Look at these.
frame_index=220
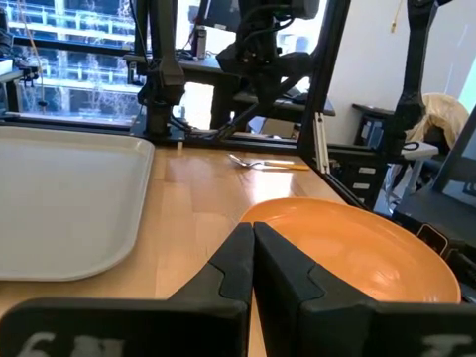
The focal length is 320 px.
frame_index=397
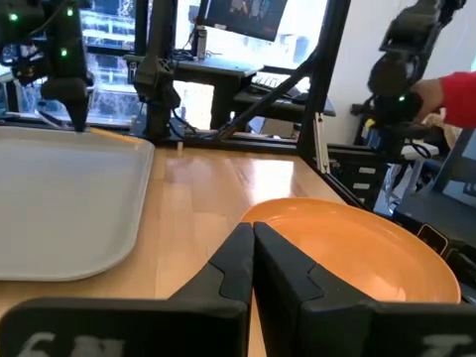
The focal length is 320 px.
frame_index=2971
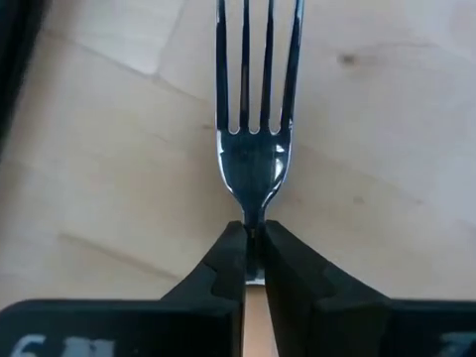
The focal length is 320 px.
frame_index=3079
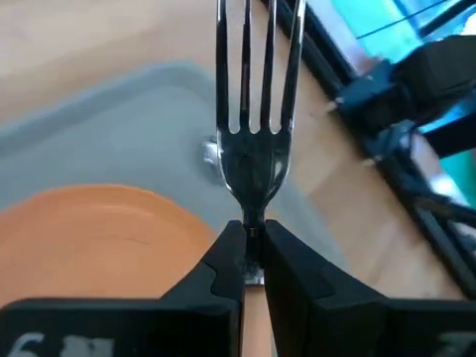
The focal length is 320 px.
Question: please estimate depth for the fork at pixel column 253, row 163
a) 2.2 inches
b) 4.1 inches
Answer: b) 4.1 inches

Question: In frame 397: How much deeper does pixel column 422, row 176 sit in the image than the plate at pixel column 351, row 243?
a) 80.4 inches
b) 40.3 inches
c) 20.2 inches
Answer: b) 40.3 inches

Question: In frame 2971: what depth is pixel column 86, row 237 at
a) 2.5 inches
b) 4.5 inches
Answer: b) 4.5 inches

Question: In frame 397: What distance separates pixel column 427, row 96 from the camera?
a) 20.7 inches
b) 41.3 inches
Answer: a) 20.7 inches

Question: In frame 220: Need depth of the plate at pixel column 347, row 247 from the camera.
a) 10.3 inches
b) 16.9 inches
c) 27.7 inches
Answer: b) 16.9 inches

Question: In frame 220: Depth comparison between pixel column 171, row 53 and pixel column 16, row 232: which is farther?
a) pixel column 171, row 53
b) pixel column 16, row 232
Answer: a) pixel column 171, row 53

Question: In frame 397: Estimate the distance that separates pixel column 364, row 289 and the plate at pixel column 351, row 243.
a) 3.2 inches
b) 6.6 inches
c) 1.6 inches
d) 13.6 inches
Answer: a) 3.2 inches

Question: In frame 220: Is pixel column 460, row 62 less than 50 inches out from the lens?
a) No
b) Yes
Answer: a) No

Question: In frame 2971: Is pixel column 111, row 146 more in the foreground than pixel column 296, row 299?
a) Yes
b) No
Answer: b) No

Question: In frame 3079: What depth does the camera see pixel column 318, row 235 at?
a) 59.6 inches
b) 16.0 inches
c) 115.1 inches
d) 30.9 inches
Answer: b) 16.0 inches

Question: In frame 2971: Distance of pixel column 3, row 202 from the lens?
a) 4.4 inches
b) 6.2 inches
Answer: a) 4.4 inches

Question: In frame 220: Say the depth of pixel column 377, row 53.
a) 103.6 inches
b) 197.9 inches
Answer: a) 103.6 inches

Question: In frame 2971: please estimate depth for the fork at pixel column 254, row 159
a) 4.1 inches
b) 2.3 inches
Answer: a) 4.1 inches

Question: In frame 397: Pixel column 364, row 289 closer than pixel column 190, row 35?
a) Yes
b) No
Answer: a) Yes

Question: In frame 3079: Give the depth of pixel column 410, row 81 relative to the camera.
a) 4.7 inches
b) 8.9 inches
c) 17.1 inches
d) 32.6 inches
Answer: c) 17.1 inches

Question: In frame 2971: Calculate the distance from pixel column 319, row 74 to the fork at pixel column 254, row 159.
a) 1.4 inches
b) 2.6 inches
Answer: a) 1.4 inches

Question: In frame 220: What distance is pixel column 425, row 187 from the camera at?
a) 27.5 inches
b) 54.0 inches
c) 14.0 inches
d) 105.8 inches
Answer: b) 54.0 inches

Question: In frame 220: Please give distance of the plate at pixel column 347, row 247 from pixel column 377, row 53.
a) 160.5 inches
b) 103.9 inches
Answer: b) 103.9 inches

